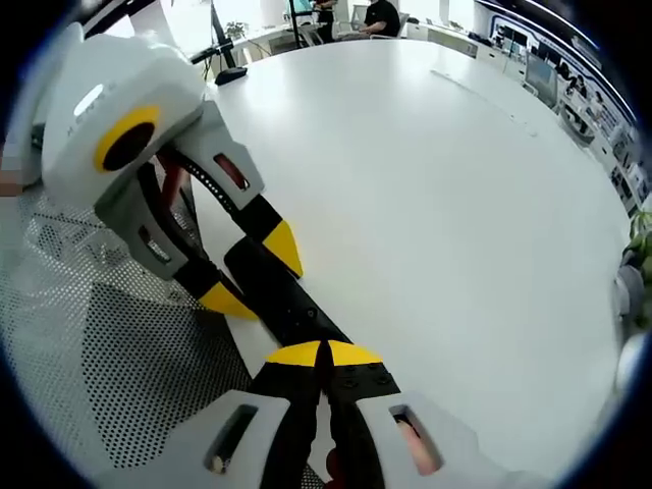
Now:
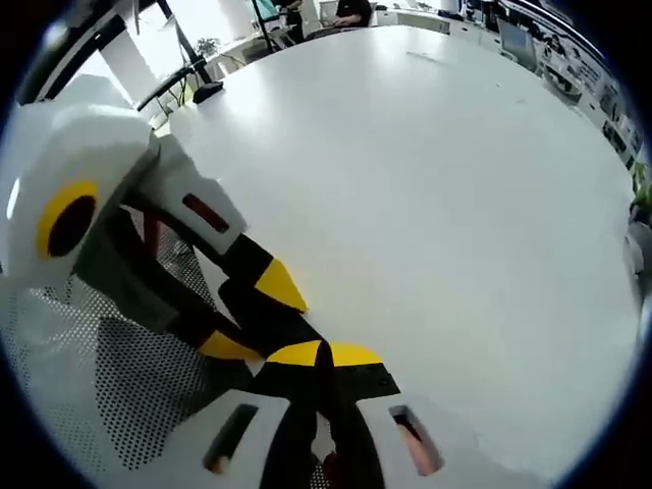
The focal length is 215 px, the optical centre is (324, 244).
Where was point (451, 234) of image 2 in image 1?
[449, 245]
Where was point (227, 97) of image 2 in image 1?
[249, 83]
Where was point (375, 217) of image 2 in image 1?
[381, 218]
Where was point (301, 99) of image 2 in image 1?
[323, 97]
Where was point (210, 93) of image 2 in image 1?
[233, 77]
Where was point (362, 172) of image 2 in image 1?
[373, 175]
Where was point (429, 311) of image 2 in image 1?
[420, 313]
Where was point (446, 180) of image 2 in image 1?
[451, 195]
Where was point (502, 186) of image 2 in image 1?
[503, 210]
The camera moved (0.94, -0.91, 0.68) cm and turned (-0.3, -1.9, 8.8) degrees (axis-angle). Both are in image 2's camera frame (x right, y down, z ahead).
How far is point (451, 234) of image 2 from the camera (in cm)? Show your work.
Same point in image 1: (449, 245)
Lens distortion: too large to triangulate
Depth by eye ≈ 15.8 cm
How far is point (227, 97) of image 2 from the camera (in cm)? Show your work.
Same point in image 1: (249, 83)
Lens distortion: too large to triangulate
Depth by eye ≈ 40.2 cm
